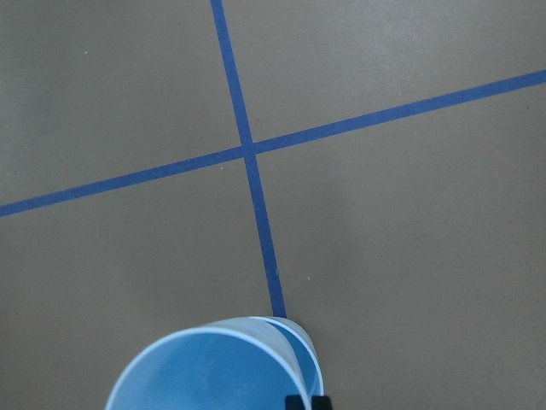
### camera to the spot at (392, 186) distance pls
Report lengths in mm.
305 millimeters

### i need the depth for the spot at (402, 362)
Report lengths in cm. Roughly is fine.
29 centimeters

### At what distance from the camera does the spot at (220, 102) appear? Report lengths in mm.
338 millimeters

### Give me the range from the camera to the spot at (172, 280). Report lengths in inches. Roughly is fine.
13 inches

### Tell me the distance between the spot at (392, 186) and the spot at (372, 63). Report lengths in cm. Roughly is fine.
10 centimeters

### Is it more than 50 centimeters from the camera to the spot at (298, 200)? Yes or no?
no

